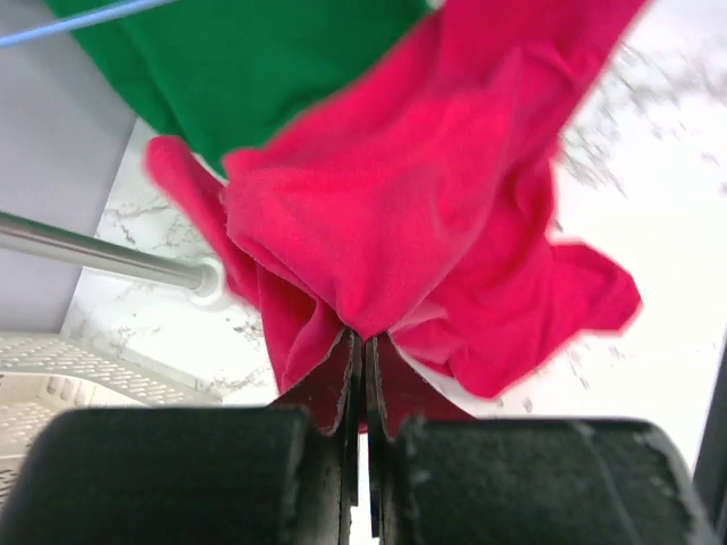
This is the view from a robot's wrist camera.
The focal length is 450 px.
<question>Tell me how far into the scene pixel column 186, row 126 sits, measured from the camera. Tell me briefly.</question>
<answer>Looks like 0.460 m.</answer>
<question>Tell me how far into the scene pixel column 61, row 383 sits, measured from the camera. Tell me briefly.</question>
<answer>Looks like 0.551 m.</answer>
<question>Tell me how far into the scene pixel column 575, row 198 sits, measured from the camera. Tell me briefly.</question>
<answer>Looks like 0.430 m.</answer>
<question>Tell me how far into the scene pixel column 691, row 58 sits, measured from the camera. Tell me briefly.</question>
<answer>Looks like 0.422 m.</answer>
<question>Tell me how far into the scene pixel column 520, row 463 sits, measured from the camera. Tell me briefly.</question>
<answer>Looks like 0.031 m.</answer>
